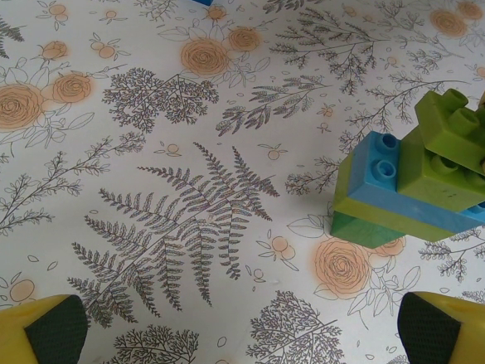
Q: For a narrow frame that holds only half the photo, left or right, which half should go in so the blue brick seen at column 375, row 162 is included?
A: right
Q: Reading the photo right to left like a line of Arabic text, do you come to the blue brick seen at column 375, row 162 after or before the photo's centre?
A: before
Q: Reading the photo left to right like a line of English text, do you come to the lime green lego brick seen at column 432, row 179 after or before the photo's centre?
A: after
